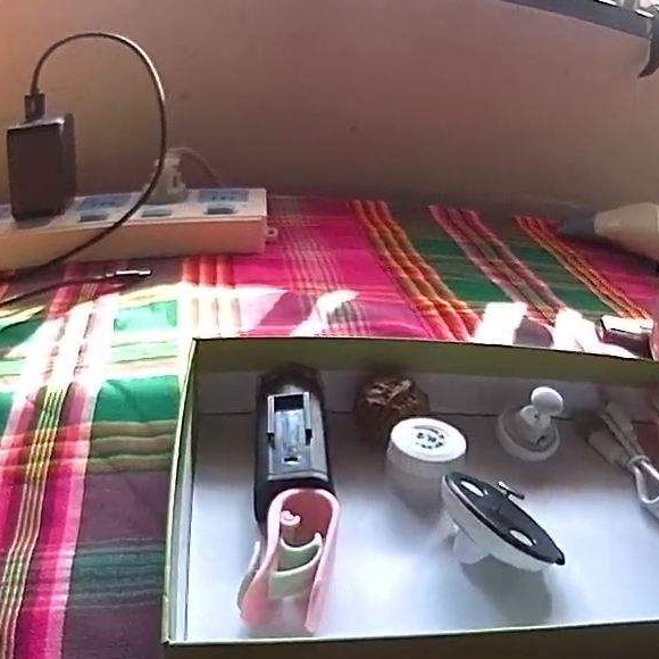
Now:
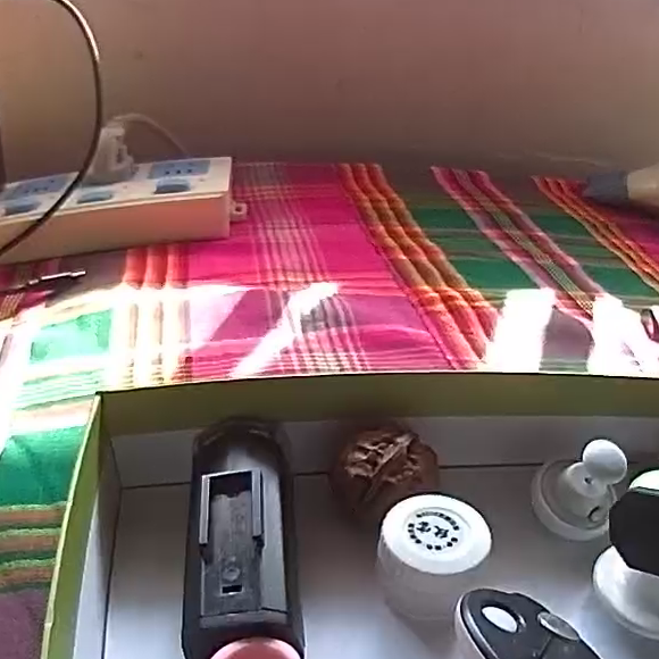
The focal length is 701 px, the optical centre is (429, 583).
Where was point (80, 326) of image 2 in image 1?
[152, 310]
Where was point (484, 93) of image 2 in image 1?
[476, 144]
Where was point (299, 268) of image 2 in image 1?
[322, 280]
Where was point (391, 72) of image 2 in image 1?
[398, 123]
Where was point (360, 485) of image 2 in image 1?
[376, 411]
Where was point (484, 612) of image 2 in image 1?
[461, 482]
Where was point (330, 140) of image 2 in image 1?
[344, 179]
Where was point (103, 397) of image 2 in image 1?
[197, 342]
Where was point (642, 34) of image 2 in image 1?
[614, 93]
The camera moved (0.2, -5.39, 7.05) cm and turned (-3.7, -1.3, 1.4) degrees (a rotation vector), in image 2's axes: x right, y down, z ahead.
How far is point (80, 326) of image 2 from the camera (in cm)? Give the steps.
In image 1: (152, 310)
Lens distortion: too large to triangulate
Depth by eye ~ 24.5 cm
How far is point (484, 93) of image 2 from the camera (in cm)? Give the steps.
In image 1: (476, 144)
Lens distortion: too large to triangulate
Depth by eye ~ 42.4 cm
